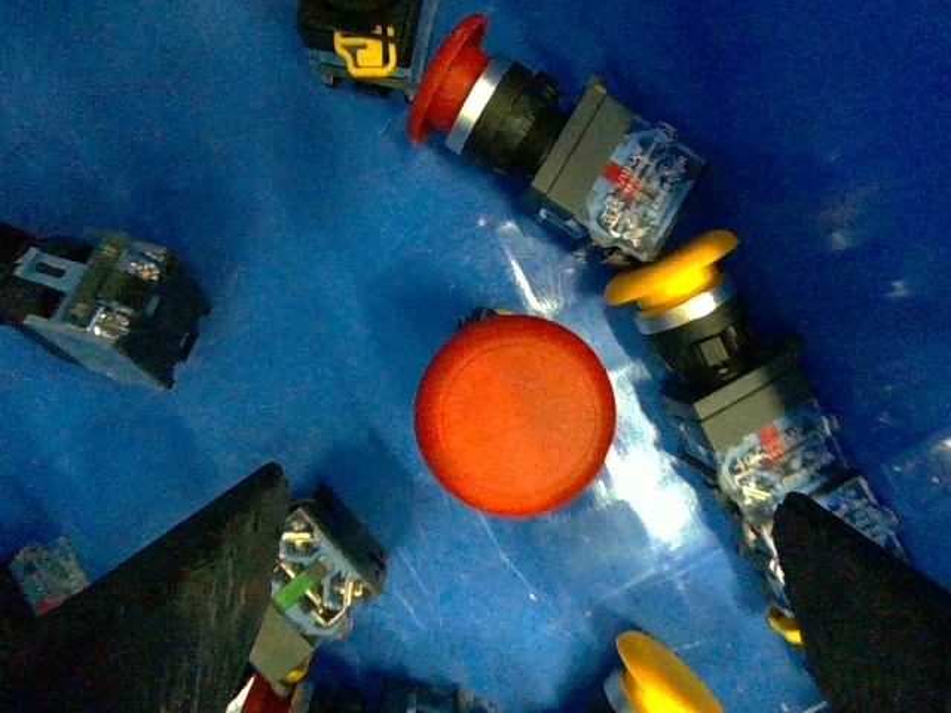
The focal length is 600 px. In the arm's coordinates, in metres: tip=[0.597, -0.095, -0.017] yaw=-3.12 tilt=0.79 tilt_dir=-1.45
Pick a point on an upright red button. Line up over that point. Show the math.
Upright red button: pixel (514, 412)
Spot straight below the gripper: (526, 491)
Offset right in the image ≈ -0.002 m
Offset up in the image ≈ 0.013 m
Image right, in the arm's axes = (cos(yaw), sin(yaw)) = (cos(-3.12), sin(-3.12)) = (-1.000, -0.022)
Image up, in the arm's axes = (-sin(yaw), cos(yaw)) = (0.022, -1.000)
Move = offset right × image right + offset up × image up = -0.002 × (-1.000, -0.022) + 0.013 × (0.022, -1.000) = (0.002, -0.013) m
New position = tip + move = (0.597, -0.095) + (0.002, -0.013) = (0.599, -0.108) m
Distance to move = √(0.002² + (-0.013)²) = 0.013 m
Lined up before the move (within 0.02 m)? 0.013 < 0.02, so yes
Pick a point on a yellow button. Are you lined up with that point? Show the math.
Yellow button: pixel (678, 280)
Spot straight below the gripper: (526, 491)
Offset right in the image ≈ 0.038 m
Offset up in the image ≈ 0.054 m
Image right, in the arm's axes = (cos(yaw), sin(yaw)) = (cos(-3.12), sin(-3.12)) = (-1.000, -0.022)
Image up, in the arm's axes = (-sin(yaw), cos(yaw)) = (0.022, -1.000)
Move = offset right × image right + offset up × image up = 0.038 × (-1.000, -0.022) + 0.054 × (0.022, -1.000) = (-0.037, -0.055) m
New position = tip + move = (0.597, -0.095) + (-0.037, -0.055) = (0.560, -0.150) m
Distance to move = √((-0.037)² + (-0.055)²) = 0.066 m
Lined up (within 0.02 m)? 0.066 ≥ 0.02, so no
